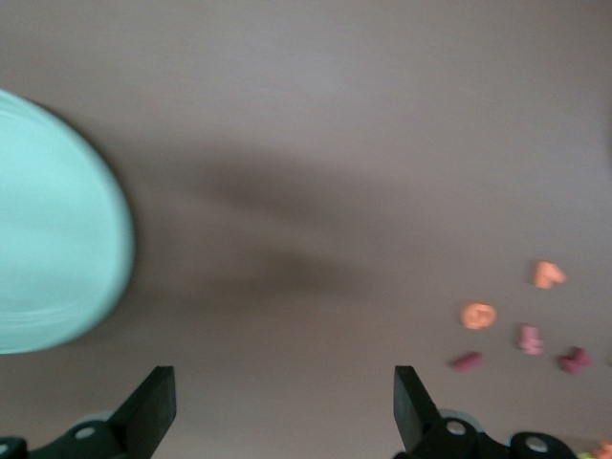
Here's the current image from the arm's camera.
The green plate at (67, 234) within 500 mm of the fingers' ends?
Yes.
